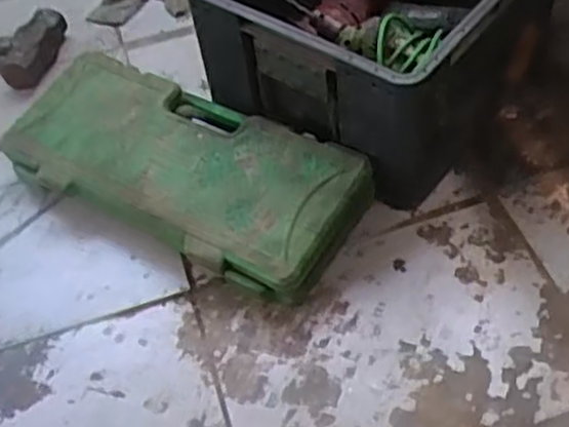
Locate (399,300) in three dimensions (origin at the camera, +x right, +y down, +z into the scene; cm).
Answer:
(13.4, 10.1, 90.0)

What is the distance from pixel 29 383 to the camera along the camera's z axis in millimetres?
878

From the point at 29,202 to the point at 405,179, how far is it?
50.3cm

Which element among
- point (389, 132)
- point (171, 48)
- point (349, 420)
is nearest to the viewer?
point (349, 420)

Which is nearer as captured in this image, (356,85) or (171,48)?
(356,85)

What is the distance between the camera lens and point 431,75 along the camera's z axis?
0.824m

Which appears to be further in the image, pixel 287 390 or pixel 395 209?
pixel 395 209

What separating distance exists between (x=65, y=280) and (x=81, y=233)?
7.0 centimetres

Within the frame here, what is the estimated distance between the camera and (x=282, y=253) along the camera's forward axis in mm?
877

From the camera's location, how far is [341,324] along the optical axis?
0.884 meters

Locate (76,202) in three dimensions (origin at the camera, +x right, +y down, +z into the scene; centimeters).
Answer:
(-26.2, -1.4, 98.5)

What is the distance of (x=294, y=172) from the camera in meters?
0.908

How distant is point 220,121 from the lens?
100.5 centimetres

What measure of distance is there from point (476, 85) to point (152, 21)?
1.816ft

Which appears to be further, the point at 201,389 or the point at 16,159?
the point at 16,159

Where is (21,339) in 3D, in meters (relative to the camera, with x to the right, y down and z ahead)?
(-0.304, 0.145, 0.905)

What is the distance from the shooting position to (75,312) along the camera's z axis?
93.1 centimetres

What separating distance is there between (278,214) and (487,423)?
324mm

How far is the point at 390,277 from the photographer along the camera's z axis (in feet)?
3.033

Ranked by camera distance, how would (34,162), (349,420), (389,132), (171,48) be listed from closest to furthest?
(349,420) → (389,132) → (34,162) → (171,48)

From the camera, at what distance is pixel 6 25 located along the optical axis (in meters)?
1.193

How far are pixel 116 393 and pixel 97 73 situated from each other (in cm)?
42.0

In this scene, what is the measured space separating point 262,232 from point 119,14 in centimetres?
56.6
